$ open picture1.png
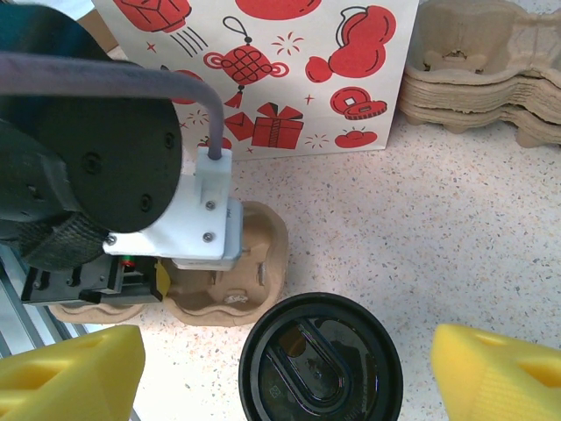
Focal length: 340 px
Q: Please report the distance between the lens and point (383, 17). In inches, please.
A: about 8.9 inches
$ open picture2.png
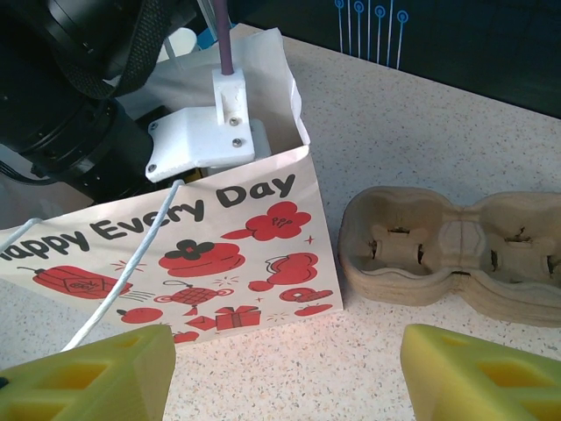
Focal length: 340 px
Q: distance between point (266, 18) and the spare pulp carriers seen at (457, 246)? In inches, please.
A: about 23.3 inches
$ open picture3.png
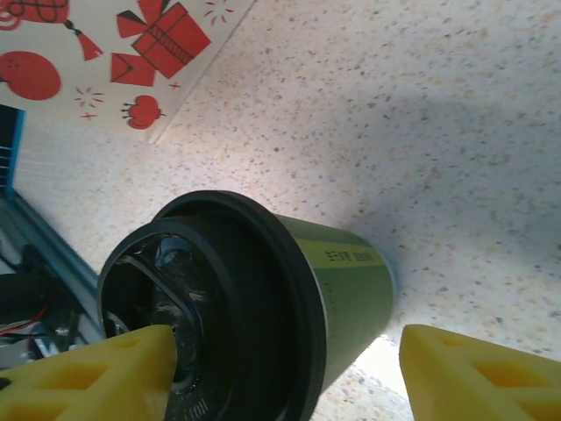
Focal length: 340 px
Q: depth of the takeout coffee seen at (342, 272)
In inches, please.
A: about 4.7 inches
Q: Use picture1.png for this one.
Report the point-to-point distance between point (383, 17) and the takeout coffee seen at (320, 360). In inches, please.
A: about 8.6 inches
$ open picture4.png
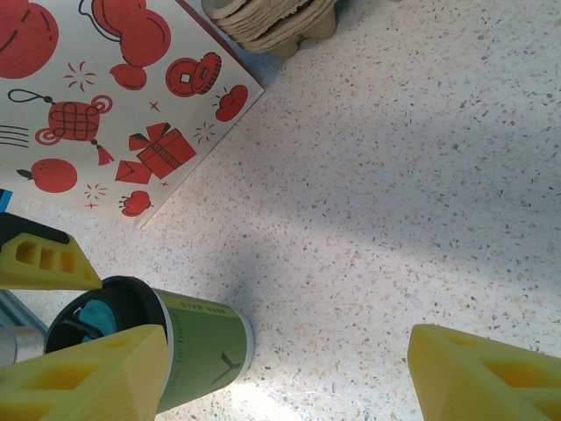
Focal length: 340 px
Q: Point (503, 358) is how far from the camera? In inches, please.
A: about 2.8 inches
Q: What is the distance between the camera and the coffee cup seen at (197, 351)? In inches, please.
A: about 8.0 inches
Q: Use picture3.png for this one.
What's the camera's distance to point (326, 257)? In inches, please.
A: about 4.5 inches
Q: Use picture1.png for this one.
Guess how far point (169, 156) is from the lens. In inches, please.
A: about 5.3 inches
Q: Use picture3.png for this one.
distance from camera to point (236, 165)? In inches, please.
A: about 10.2 inches
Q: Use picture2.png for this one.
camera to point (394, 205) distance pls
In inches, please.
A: about 13.4 inches
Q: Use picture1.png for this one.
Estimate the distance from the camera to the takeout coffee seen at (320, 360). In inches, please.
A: about 7.1 inches
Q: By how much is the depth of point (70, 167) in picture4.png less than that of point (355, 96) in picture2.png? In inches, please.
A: 9.5 inches
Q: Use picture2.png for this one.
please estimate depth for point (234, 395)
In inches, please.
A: about 14.1 inches
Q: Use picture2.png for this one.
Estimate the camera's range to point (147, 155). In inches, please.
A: about 8.5 inches
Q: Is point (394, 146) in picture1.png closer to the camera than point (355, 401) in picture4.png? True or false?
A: false
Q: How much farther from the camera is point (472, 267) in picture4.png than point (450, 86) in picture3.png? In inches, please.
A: 1.4 inches
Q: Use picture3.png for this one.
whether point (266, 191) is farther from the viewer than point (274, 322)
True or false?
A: true
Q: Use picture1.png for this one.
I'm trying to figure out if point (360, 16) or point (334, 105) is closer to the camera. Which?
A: point (360, 16)
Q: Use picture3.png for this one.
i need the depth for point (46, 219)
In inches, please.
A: about 19.3 inches
